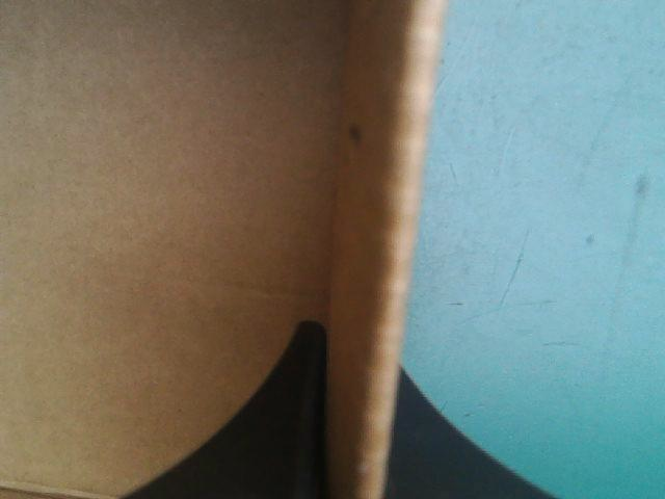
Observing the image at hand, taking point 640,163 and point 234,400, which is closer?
point 234,400

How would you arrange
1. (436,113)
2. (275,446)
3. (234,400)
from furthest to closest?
(436,113), (234,400), (275,446)

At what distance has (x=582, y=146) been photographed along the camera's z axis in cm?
26.1

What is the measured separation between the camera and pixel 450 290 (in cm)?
25.9

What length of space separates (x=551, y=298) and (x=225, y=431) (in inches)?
8.87

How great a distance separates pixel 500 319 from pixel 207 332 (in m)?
0.161

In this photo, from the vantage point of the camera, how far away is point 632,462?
0.267 m

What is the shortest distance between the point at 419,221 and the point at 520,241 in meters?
0.053

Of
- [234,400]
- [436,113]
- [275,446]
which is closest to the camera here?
[275,446]

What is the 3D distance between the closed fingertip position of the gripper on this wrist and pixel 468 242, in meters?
0.154

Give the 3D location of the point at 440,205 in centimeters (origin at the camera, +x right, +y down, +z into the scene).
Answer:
(5.4, -1.0, 25.7)

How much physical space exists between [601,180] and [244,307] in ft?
0.654

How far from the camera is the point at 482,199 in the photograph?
0.850 ft

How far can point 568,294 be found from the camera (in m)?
0.262

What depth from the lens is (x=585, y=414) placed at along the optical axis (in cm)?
26.5

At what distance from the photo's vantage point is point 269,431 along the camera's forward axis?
75mm

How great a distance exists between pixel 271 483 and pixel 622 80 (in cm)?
27.4

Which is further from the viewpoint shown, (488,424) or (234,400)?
(488,424)

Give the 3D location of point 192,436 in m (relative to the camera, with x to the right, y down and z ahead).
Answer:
(-0.045, 0.069, 0.169)

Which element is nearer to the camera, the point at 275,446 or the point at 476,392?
the point at 275,446

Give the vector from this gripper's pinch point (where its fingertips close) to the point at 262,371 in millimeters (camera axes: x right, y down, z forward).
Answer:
(-23, 15, 42)

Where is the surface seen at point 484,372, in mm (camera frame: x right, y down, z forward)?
(78, 75, 261)

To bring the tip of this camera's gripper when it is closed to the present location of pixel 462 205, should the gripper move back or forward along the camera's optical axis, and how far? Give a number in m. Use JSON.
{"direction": "forward", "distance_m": 0.136}

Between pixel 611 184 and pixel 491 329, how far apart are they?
9.5 centimetres

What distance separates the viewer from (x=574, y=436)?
0.868 ft

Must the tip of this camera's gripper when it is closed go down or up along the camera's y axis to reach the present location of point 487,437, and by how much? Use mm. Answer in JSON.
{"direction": "down", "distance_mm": 75}

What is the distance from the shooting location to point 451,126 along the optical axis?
257 millimetres
